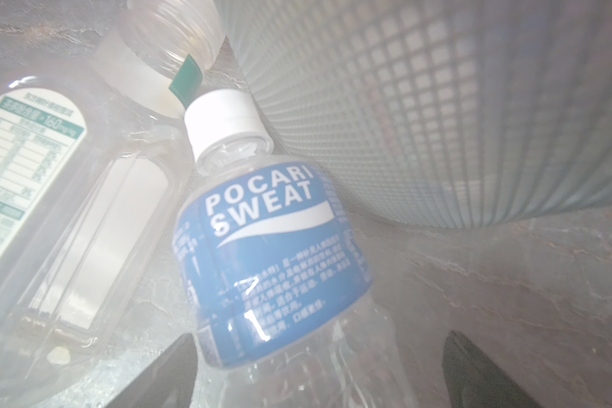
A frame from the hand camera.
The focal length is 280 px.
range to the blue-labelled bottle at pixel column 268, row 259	7.8 cm
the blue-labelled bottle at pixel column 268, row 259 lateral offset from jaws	Left: 1.2 cm
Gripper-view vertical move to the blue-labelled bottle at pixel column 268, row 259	Up
